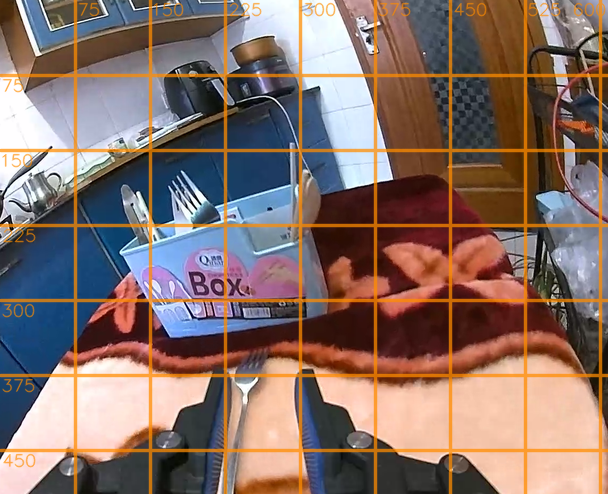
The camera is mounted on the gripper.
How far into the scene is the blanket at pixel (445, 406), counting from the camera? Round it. Approximately 0.18 metres.
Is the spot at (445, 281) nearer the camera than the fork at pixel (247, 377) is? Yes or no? No.
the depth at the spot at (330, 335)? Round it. Approximately 0.27 metres.
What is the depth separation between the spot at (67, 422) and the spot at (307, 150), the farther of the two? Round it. Approximately 1.25 metres.
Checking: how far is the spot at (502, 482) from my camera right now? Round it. Approximately 0.12 metres.
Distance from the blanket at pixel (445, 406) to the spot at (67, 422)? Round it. Approximately 0.36 metres.
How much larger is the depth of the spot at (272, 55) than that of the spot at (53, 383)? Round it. Approximately 1.05 metres.
